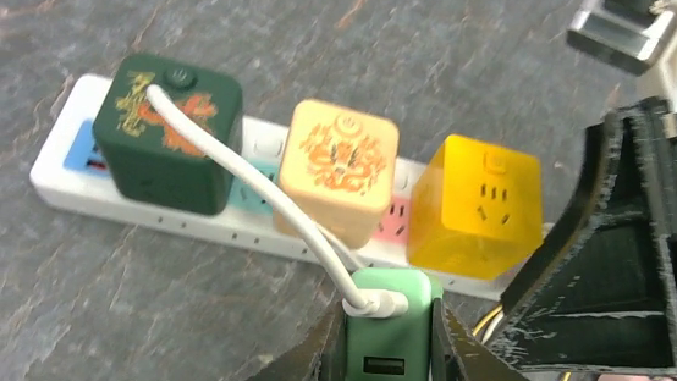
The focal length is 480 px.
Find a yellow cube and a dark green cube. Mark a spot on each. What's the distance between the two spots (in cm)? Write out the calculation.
Yellow cube: pixel (336, 172), depth ≈ 23.5 cm
Dark green cube: pixel (158, 167), depth ≈ 22.4 cm
Gap across the image ≈ 8.3 cm
Depth gap = 23.5 - 22.4 = 1.1 cm
Distance = √(gap across the image² + depth gap²) = √(8.3² + 1.1²) = 8.4 cm
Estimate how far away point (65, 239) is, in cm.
26.9
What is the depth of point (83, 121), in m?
0.267
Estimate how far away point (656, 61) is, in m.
0.204
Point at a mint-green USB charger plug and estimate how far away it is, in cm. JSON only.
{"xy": [387, 349], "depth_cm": 13.9}
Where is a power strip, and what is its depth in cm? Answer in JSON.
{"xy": [70, 176], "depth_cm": 25.4}
